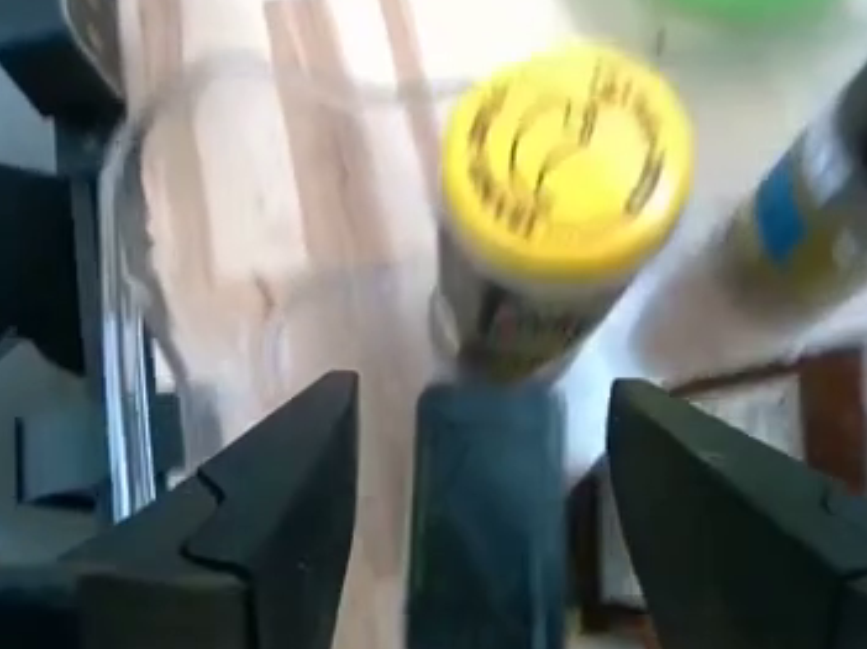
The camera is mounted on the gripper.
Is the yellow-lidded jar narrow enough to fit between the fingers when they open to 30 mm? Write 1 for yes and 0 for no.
0

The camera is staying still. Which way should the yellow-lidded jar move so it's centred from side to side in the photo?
Left

